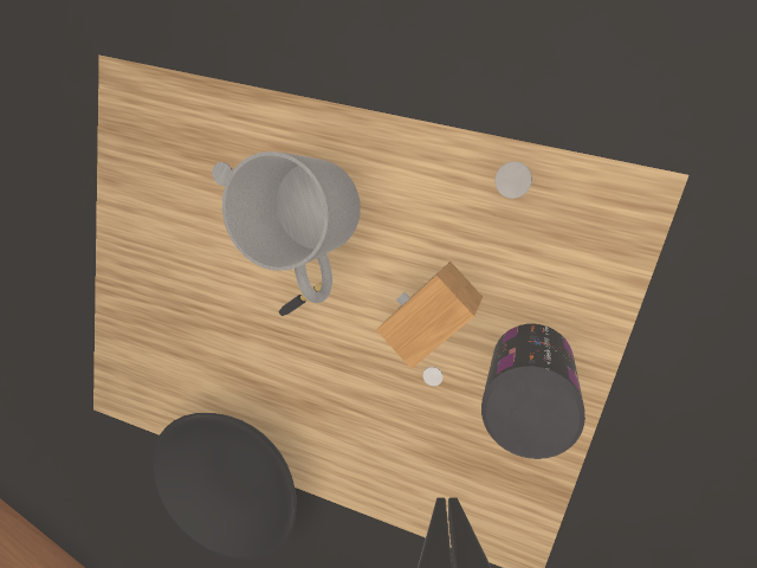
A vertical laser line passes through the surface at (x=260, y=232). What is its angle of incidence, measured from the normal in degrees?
88 deg
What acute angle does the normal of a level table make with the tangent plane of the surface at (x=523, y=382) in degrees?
90 deg
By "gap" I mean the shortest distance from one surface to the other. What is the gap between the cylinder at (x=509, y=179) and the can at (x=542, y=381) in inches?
4.6 in
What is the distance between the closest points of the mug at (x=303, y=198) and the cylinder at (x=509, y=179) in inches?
5.1 in
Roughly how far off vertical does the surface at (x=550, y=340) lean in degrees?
0 deg
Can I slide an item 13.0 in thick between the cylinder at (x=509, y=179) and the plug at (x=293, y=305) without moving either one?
No
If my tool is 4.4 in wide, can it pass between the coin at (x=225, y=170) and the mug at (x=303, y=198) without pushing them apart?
No
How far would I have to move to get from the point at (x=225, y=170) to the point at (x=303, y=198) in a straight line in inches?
3.6 in
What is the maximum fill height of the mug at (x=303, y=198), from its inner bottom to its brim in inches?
3.1 in
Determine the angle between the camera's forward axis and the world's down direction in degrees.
23 deg
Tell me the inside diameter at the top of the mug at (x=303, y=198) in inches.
3.6 in
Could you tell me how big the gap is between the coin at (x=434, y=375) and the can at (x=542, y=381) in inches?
2.1 in
